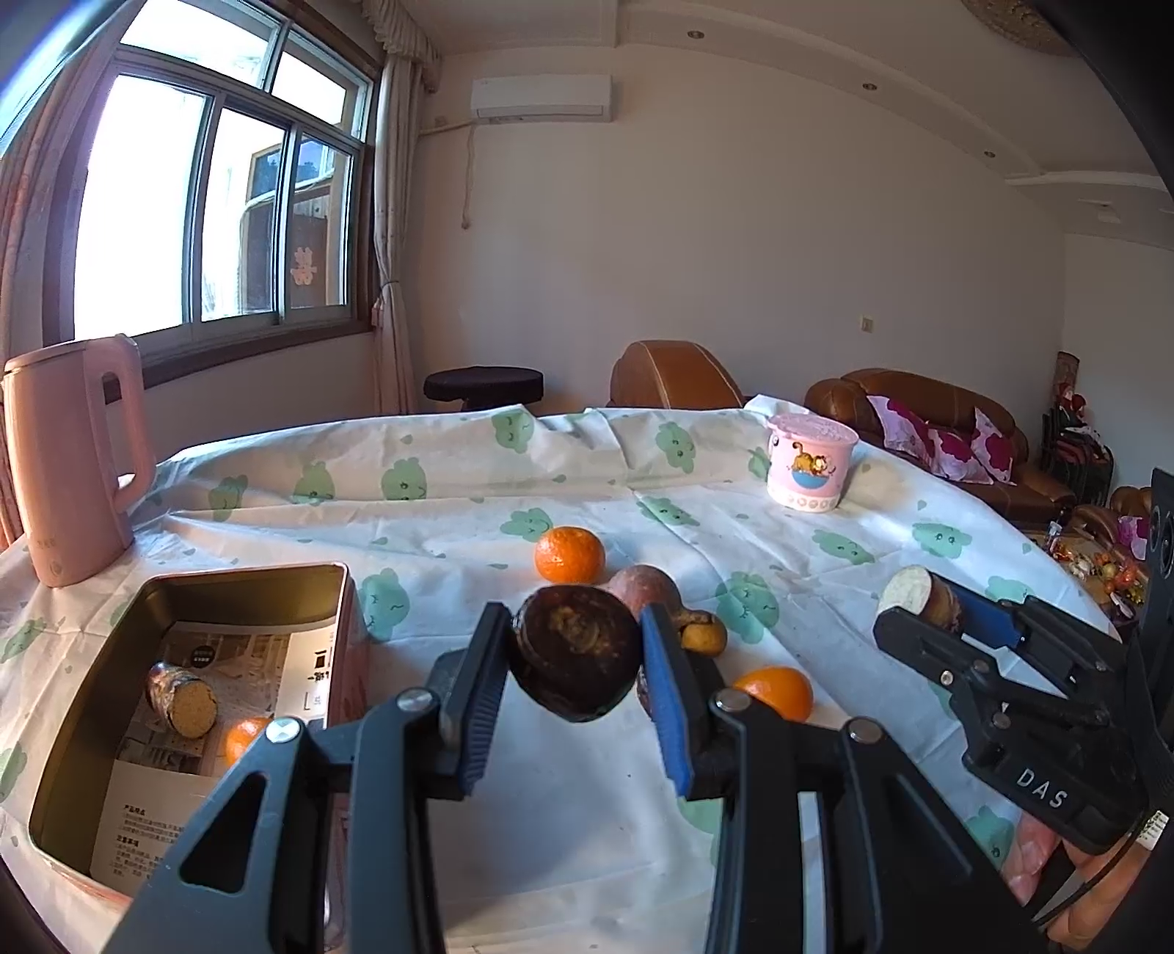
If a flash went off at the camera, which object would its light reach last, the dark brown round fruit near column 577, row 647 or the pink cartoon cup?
the pink cartoon cup
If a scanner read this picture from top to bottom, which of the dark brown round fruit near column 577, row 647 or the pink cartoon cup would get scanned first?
the pink cartoon cup
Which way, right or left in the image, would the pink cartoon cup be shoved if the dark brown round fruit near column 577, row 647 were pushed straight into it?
right
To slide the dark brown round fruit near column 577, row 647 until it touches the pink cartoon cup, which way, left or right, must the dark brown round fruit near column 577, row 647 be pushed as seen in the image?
right
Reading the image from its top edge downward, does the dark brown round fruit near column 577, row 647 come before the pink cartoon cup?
no
